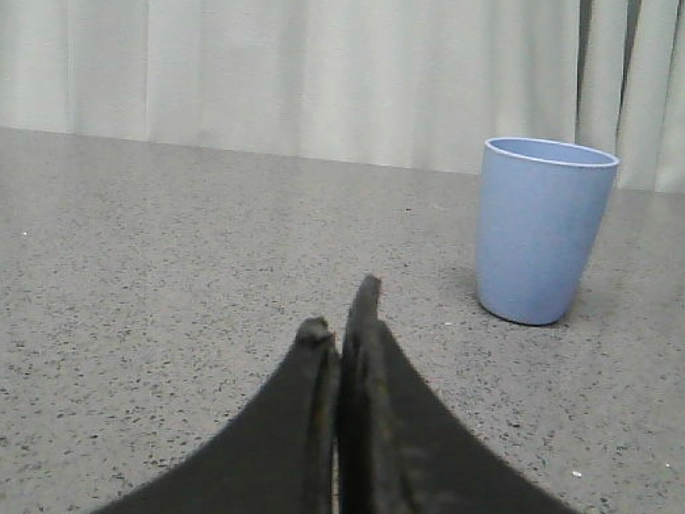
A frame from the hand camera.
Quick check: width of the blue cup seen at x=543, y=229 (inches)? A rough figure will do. Roughly 3in.
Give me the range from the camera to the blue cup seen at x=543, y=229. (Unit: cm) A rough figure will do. Roughly 37cm.
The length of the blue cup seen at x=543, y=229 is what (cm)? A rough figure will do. Roughly 12cm.
